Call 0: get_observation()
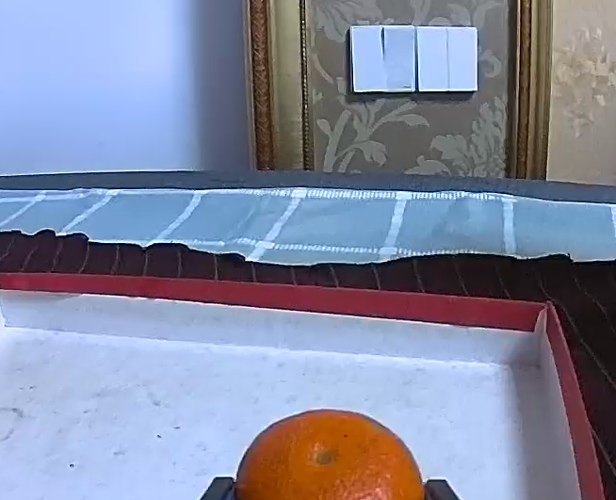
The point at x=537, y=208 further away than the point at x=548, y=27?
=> No
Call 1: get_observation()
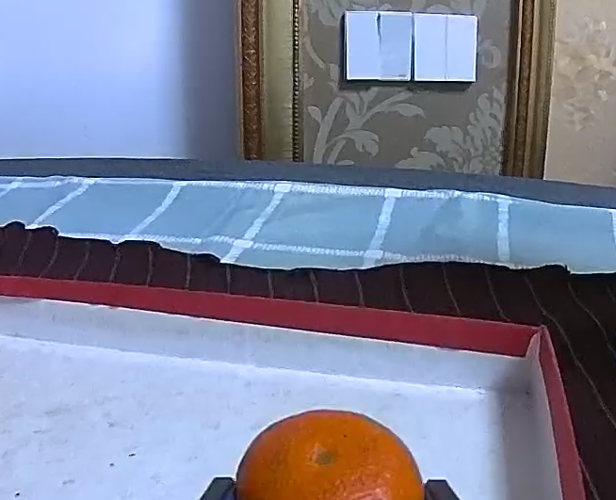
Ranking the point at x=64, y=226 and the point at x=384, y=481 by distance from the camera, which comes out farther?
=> point at x=64, y=226
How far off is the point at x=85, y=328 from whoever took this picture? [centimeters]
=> 34.9
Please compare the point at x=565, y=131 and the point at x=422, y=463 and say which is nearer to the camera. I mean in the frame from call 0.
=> point at x=422, y=463
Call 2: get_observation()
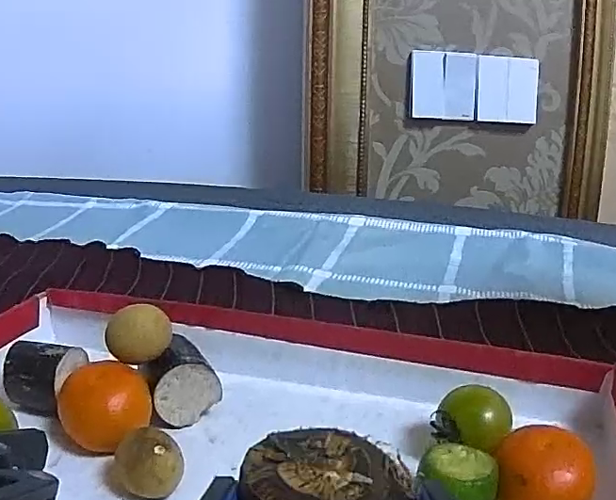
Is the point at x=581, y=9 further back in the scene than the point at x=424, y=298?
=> Yes
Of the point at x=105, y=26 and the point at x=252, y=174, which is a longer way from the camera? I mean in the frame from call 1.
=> point at x=105, y=26
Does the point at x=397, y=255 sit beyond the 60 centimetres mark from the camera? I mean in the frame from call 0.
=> No
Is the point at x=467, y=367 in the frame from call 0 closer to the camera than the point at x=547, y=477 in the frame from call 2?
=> No
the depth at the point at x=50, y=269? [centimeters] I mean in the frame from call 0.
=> 49.1
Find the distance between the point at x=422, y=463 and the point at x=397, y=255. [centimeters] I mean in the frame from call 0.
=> 24.6
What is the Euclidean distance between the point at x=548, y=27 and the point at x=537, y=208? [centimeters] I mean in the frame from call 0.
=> 47.0
